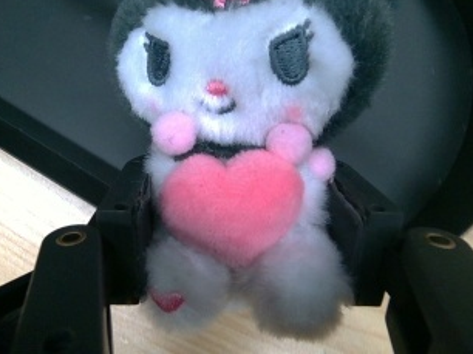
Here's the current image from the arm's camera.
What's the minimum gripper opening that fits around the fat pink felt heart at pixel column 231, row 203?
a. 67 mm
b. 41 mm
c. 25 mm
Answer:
c
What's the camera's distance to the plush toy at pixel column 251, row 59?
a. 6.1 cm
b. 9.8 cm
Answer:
a
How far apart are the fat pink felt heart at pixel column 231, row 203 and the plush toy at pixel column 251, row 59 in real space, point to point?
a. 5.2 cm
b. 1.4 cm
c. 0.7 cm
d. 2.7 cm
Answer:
d
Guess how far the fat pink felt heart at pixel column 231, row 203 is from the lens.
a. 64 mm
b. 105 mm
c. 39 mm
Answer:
a
